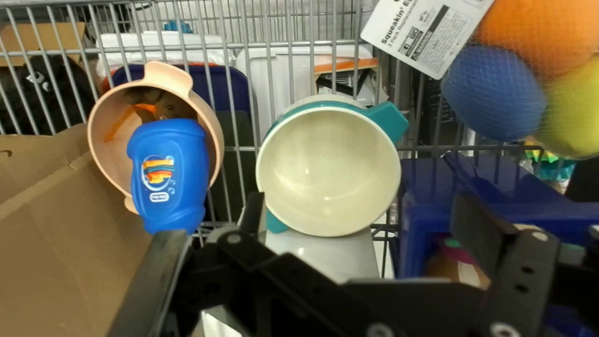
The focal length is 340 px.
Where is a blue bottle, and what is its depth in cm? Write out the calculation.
Pixel: (167, 153)
Endpoints: (131, 182), (208, 173)
Apparent size = √((208 - 131)² + (182 - 173)²) = 78 px
Real size ≈ 6.8 cm
Depth = focal length × real size / apparent size = 340 × 6.8 / 78 = 29.6 cm
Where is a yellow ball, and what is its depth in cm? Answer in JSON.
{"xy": [568, 130], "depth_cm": 27.1}
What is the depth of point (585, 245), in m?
0.216
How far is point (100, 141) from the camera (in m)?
0.315
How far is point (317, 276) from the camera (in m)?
0.089
